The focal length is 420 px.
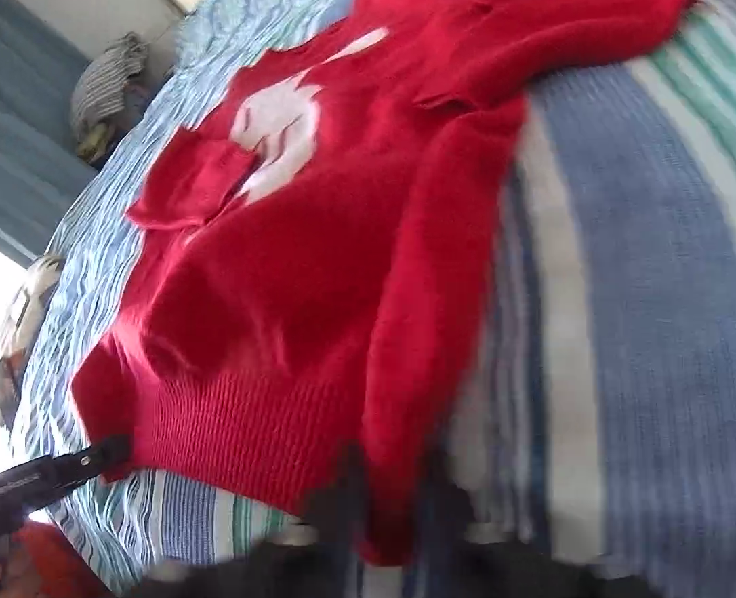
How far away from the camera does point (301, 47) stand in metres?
0.374

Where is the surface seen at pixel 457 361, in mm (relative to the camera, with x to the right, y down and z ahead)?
(24, 17, 110)

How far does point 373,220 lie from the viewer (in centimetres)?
14.8

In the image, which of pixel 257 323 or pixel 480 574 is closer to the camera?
pixel 480 574

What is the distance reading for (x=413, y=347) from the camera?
4.29 inches

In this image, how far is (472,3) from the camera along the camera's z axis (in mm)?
210

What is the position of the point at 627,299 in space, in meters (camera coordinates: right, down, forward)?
(0.070, -0.002, 0.098)

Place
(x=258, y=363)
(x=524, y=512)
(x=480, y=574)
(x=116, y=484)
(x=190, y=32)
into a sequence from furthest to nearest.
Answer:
(x=190, y=32)
(x=116, y=484)
(x=258, y=363)
(x=524, y=512)
(x=480, y=574)

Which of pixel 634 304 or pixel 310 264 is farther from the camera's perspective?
pixel 310 264

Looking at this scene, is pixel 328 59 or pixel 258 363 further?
pixel 328 59

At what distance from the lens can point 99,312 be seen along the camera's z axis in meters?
0.370

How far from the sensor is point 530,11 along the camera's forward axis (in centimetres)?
18.1

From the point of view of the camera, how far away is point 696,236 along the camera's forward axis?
3.62 inches

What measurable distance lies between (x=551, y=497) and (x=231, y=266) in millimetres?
136

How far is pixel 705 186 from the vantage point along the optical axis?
9.6cm

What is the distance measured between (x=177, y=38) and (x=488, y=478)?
2.223m

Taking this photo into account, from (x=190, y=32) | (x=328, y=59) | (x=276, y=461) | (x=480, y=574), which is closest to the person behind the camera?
(x=480, y=574)

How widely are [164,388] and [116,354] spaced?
0.331 ft

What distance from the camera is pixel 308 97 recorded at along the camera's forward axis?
27.3 cm

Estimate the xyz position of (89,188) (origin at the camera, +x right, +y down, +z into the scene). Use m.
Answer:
(-0.878, -0.373, 1.075)

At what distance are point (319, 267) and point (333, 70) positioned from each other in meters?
0.204

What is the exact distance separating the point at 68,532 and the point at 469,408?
0.385 meters
